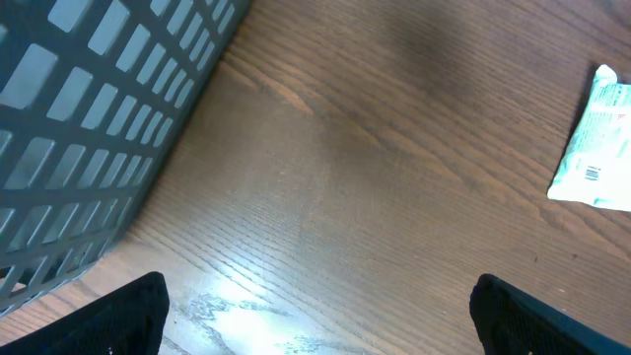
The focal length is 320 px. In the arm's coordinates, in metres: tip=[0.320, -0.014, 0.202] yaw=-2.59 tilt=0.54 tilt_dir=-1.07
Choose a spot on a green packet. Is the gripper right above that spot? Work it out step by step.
Green packet: pixel (596, 138)
Spot straight below the gripper: (308, 232)
Gap right in the image: about 0.276 m
Gap up in the image: about 0.094 m
Image right, in the arm's axes = (cos(yaw), sin(yaw)) = (cos(-2.59), sin(-2.59)) = (-0.852, -0.524)
Image up, in the arm's axes = (-sin(yaw), cos(yaw)) = (0.524, -0.852)
Move = gap right * image right + gap up * image up = 0.276 * (-0.852, -0.524) + 0.094 * (0.524, -0.852) = (-0.186, -0.225) m
New position = tip + move = (0.320, -0.014) + (-0.186, -0.225) = (0.134, -0.239) m
Distance to move = sqrt((-0.186)^2 + (-0.225)^2) = 0.292 m
Lined up (within 0.02 m)? 0.292 >= 0.02, so no
